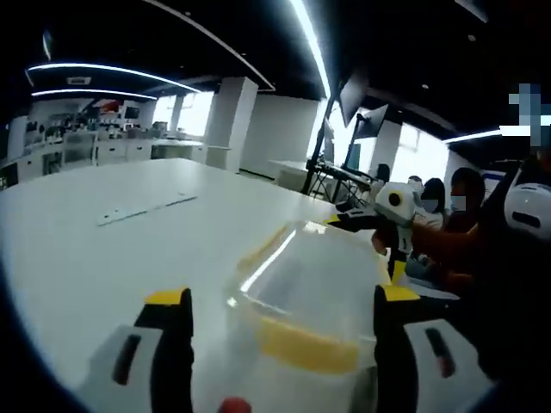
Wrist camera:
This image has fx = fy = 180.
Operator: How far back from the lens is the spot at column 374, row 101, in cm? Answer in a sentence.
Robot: Along the camera's viewing axis, the spot at column 374, row 101 is 354.7 centimeters out.
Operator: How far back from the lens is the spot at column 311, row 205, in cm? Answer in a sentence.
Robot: Along the camera's viewing axis, the spot at column 311, row 205 is 68.3 centimeters out.
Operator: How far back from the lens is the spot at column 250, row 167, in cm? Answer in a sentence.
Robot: Along the camera's viewing axis, the spot at column 250, row 167 is 517.7 centimeters out.
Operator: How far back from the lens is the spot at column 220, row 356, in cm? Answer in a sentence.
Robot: Along the camera's viewing axis, the spot at column 220, row 356 is 11.7 centimeters out.
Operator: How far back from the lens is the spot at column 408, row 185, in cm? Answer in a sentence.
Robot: Along the camera's viewing axis, the spot at column 408, row 185 is 25.3 centimeters out.
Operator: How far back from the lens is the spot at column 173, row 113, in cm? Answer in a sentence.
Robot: Along the camera's viewing axis, the spot at column 173, row 113 is 520.4 centimeters out.
